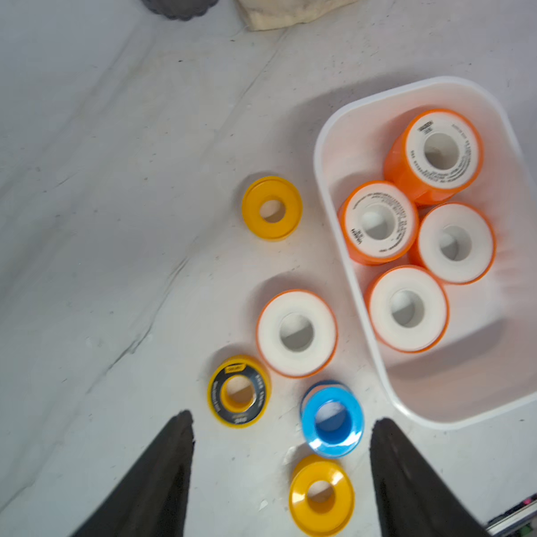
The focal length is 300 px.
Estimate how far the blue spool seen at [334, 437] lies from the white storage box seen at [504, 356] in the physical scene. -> About 6.8 in.
